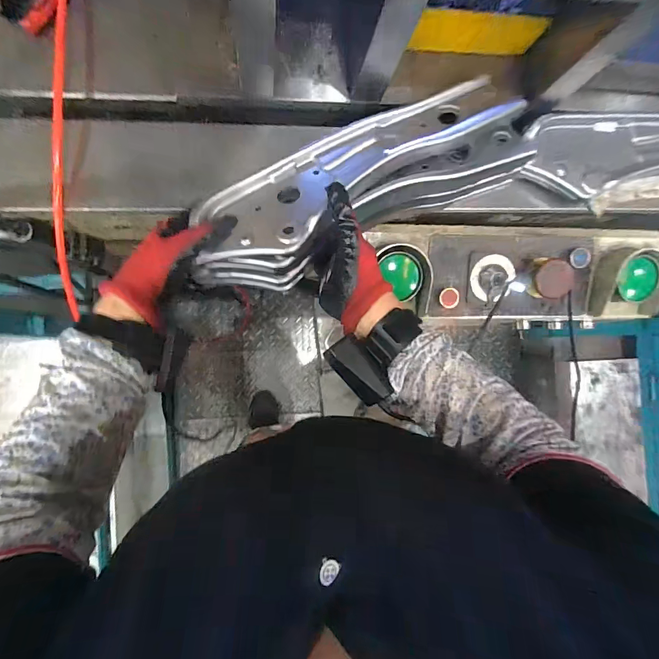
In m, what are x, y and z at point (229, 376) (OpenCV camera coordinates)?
(-0.346, 0.162, 1.303)

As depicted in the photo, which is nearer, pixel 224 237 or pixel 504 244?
pixel 224 237

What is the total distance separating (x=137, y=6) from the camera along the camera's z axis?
0.46 meters

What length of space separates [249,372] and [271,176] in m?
0.96

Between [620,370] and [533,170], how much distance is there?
1775 millimetres

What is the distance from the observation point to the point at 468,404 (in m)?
0.33

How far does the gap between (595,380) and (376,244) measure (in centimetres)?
171.4

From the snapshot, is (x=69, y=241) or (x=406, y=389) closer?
(x=406, y=389)

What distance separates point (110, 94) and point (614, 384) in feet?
7.32

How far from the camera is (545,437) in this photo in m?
0.31

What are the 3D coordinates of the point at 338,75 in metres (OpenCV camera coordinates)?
(0.010, -0.315, 0.475)

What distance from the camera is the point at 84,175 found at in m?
0.45

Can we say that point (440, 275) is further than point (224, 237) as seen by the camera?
Yes

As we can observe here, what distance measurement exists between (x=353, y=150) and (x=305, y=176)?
0.07 metres

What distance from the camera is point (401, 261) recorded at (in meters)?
0.59

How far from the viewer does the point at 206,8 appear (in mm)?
458

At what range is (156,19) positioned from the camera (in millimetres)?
460

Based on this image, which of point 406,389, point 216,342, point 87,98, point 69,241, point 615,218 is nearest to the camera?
point 406,389

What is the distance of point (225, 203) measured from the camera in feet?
1.39

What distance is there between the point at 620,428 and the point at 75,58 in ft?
7.52

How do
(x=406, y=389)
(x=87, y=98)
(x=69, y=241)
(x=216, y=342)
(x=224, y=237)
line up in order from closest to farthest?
(x=406, y=389), (x=224, y=237), (x=87, y=98), (x=69, y=241), (x=216, y=342)

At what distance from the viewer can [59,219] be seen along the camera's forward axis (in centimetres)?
45.2

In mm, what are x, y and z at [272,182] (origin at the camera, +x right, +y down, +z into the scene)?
(-67, -170, 442)
